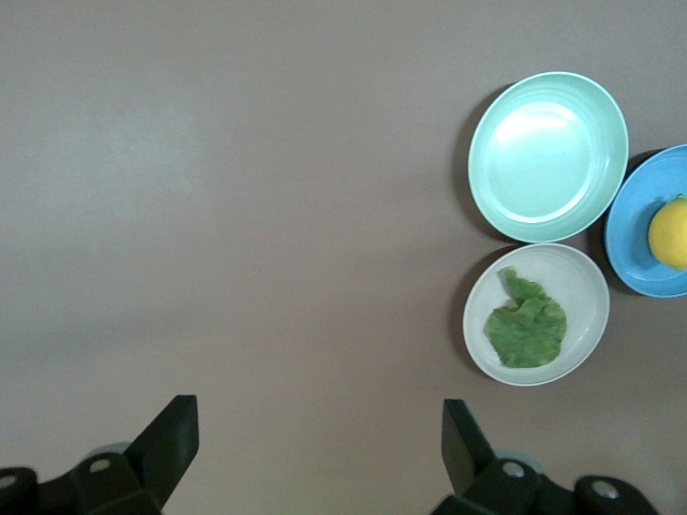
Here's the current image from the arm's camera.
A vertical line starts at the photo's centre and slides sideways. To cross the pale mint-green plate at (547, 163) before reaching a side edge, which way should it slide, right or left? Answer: right
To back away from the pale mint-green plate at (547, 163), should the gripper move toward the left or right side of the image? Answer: left
